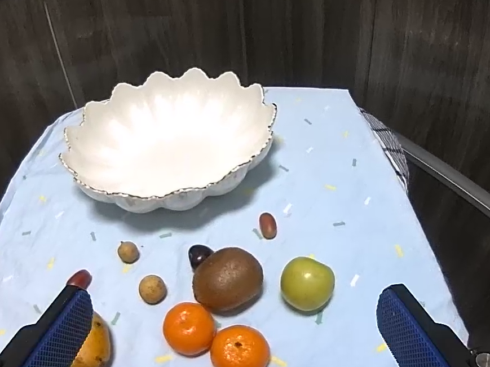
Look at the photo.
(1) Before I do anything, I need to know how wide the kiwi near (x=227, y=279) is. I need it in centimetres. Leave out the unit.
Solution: 6
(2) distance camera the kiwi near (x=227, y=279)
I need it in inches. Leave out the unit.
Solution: 11
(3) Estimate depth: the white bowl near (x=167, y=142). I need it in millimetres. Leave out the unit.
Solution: 503
